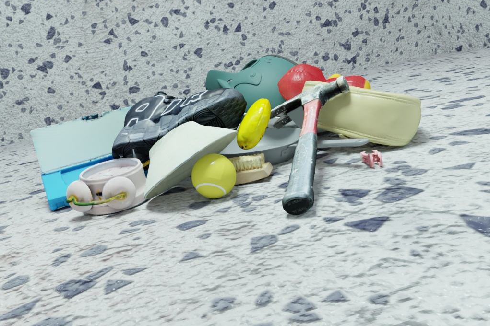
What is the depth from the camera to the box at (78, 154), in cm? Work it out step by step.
Opposite edges: (30, 132), (131, 107)
Physical size across the line of sight ≈ 20.0 cm
Apparent size = √((131 − 30)² + (132 − 107)²) = 104 px
Focal length ≈ 440 px
Distance = focal length × physical size / apparent size = 440 × 20.0 / 104 = 84.6 cm
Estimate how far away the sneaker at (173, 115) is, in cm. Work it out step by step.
Opposite edges: (112, 147), (243, 97)
Physical size across the line of sight ≈ 25.5 cm
Apparent size = √((243 − 112)² + (147 − 97)²) = 140 px
Distance = focal length × physical size / apparent size = 440 × 25.5 / 140 = 80.1 cm
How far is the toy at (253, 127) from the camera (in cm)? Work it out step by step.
Opposite edges: (266, 98), (241, 148)
Physical size across the line of sight ≈ 9.3 cm
Apparent size = √((266 − 241)² + (148 − 98)²) = 56 px
Distance = focal length × physical size / apparent size = 440 × 9.3 / 56 = 73.1 cm
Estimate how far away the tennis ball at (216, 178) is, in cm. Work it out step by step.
Opposite edges: (191, 176), (236, 176)
Physical size across the line of sight ≈ 6.6 cm
Apparent size = 236 − 191 = 45 px
Distance = focal length × physical size / apparent size = 440 × 6.6 / 45 = 64.5 cm
